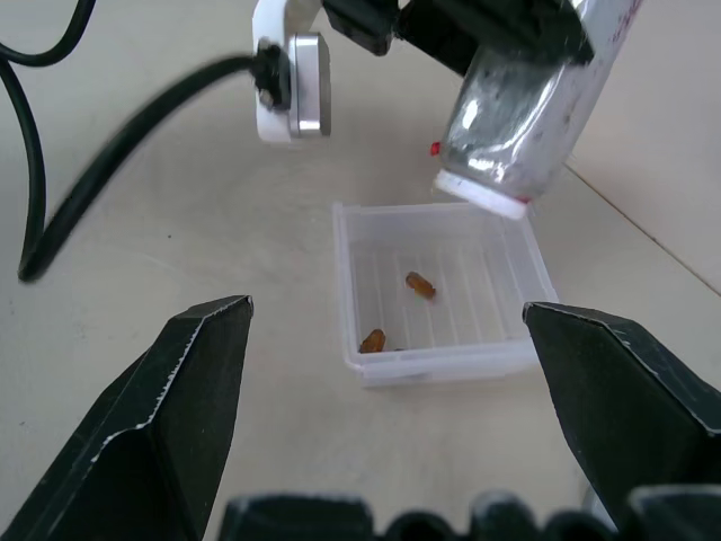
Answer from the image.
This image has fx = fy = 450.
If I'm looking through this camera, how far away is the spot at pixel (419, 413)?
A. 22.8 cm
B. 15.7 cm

A. 22.8 cm

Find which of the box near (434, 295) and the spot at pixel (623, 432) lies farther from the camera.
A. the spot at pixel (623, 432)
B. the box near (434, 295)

B. the box near (434, 295)

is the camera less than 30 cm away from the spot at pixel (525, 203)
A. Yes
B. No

A. Yes

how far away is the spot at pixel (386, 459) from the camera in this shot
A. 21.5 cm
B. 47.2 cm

A. 21.5 cm

